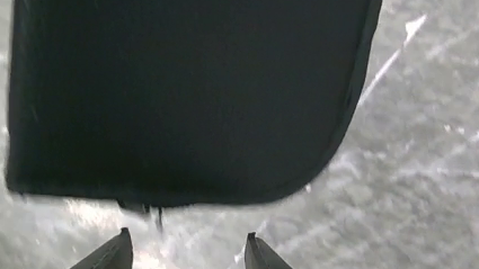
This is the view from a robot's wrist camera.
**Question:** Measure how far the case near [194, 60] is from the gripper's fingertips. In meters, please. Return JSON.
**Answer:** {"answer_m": 0.070}

